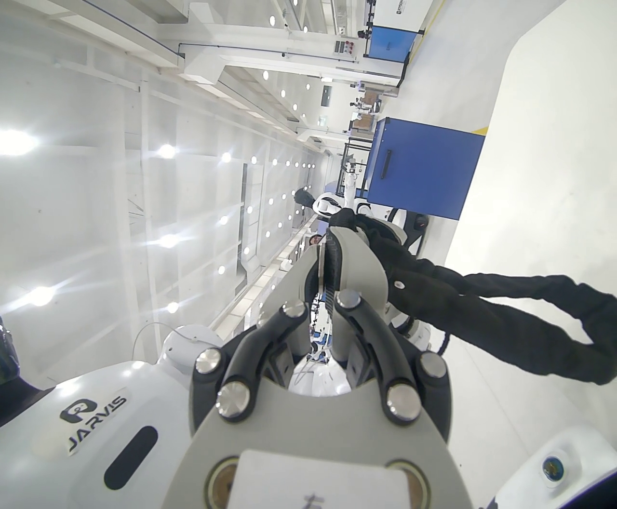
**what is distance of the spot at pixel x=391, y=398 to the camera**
It's roughly 5.8 cm from the lens.

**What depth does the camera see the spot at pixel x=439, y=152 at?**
98.3 cm or so.

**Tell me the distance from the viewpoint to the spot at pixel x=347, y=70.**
356.8 cm, roughly.

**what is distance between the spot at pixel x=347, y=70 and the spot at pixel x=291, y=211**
Around 379.7 cm, point to point.

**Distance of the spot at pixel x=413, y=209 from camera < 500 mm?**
Nope

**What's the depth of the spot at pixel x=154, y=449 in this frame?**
I'd say 24.8 cm.

